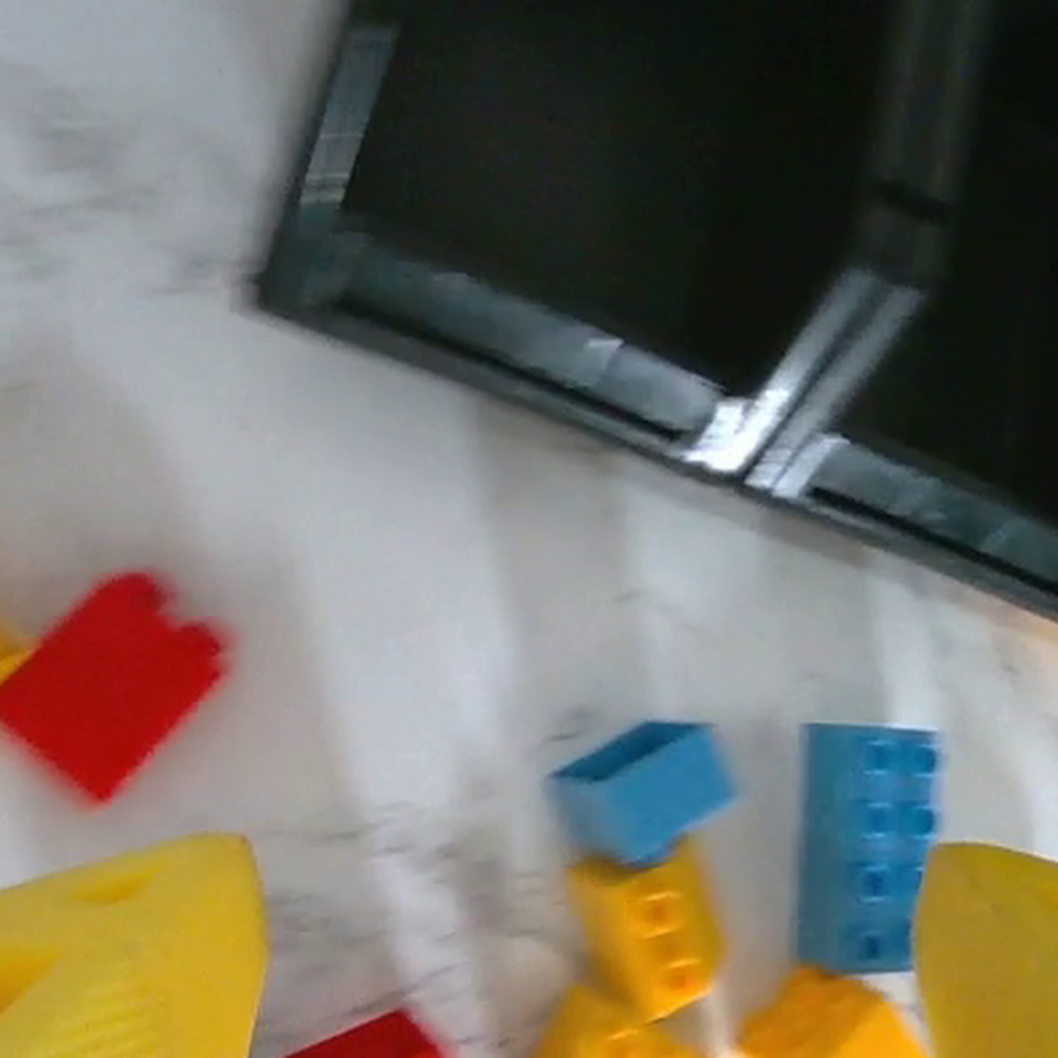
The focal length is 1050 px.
left or right: which way must the blue plate @ 869,842 shift to be centred horizontally in the frame?
left
The blue plate @ 869,842 is where the red brick @ 108,681 has to end up. Which way does it move, left or right?
right
Does the red brick @ 108,681 come in wider than 2 inches? Return a boolean.
false
In screen terms, is the blue plate @ 869,842 up or down from the red brick @ 108,681?
down
